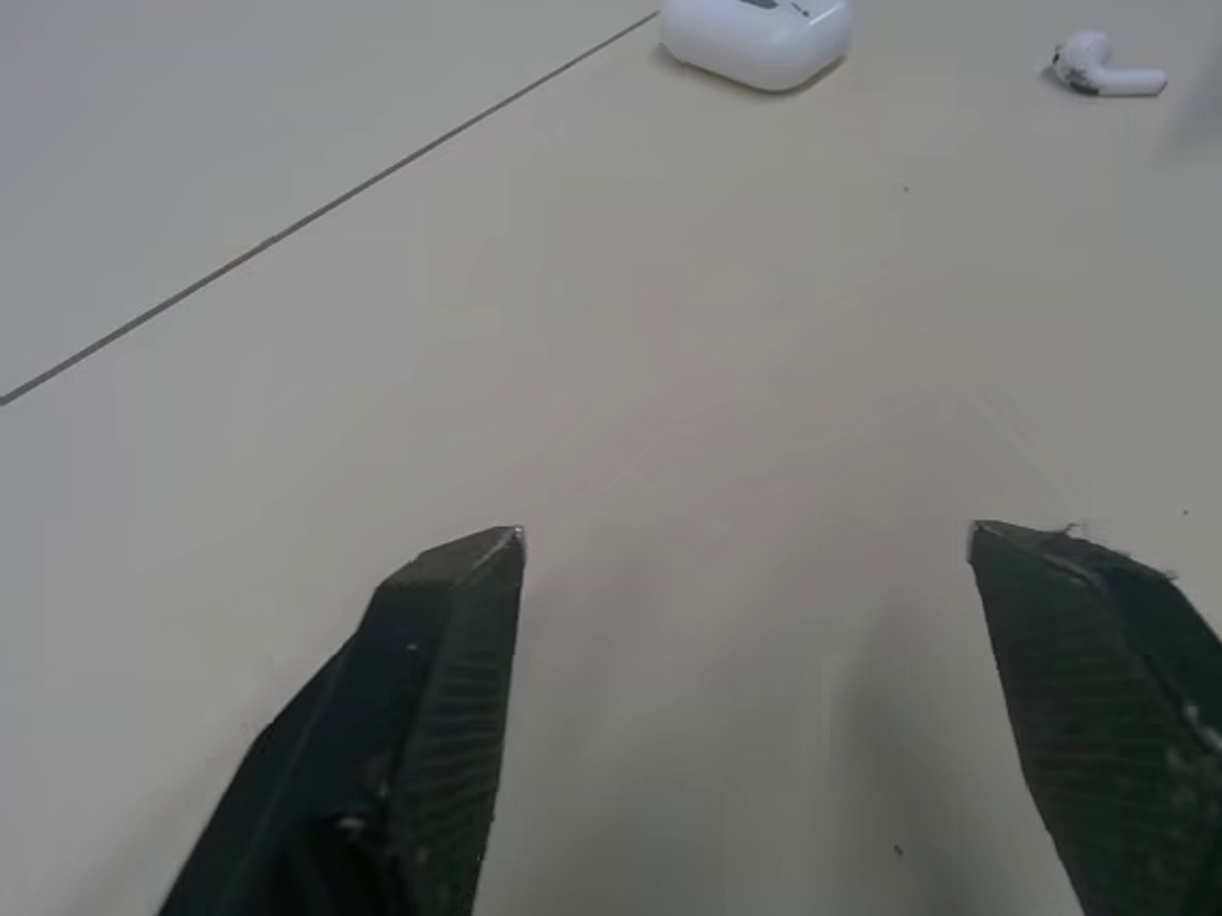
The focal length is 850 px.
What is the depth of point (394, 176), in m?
0.218
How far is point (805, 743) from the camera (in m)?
0.121
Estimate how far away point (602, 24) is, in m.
0.266
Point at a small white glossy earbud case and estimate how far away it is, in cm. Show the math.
Position in the image: (767, 33)
Endpoints: (663, 22), (850, 39)
Size in the image = √((850 − 663)² + (39 − 22)²) = 188 px
Physical size ≈ 5.4 cm
Depth = focal length × physical size / size in the image = 850 × 5.4 / 188 = 24.4 cm
